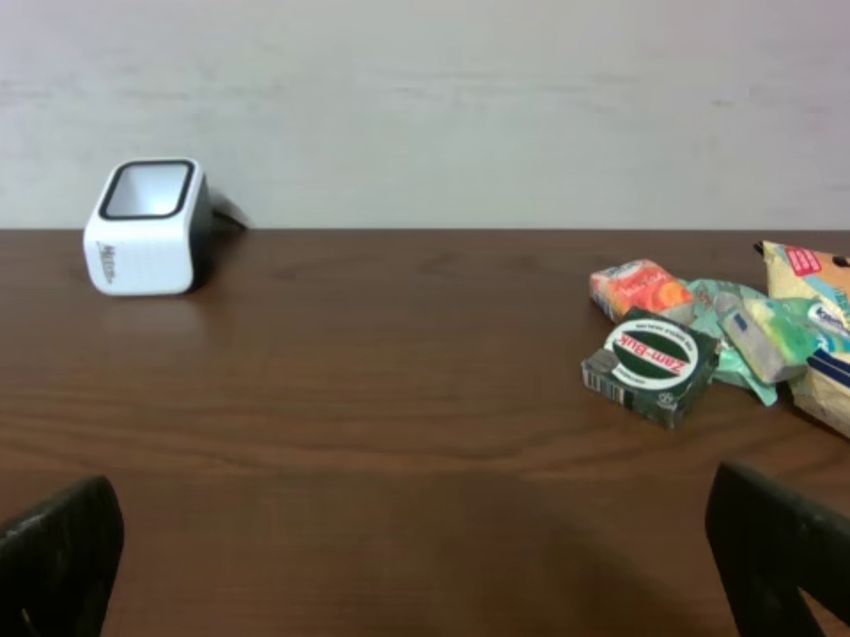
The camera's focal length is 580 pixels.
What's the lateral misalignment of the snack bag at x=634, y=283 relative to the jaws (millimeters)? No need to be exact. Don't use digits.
Right by one hundred seventy-four millimetres

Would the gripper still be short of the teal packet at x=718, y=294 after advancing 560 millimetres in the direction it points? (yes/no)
No

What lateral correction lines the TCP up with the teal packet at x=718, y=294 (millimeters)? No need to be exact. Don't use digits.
Right by two hundred thirty-three millimetres

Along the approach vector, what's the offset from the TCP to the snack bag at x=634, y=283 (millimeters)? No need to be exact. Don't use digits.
Three hundred thirty-eight millimetres

